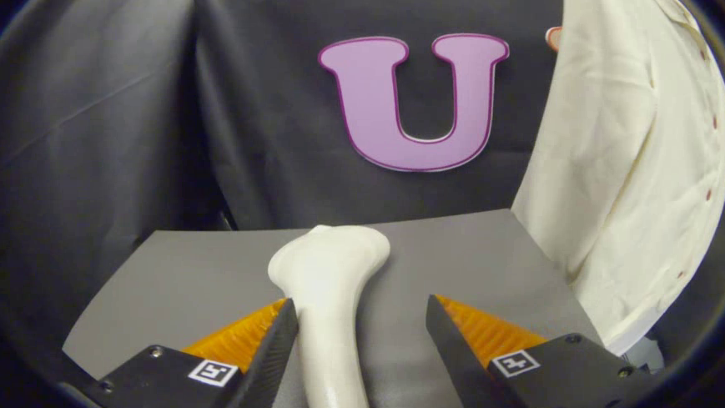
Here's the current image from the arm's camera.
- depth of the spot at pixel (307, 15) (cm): 35
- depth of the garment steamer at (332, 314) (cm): 15
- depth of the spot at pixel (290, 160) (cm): 50
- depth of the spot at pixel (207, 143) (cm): 41
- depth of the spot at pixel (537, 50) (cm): 34
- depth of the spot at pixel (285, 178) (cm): 51
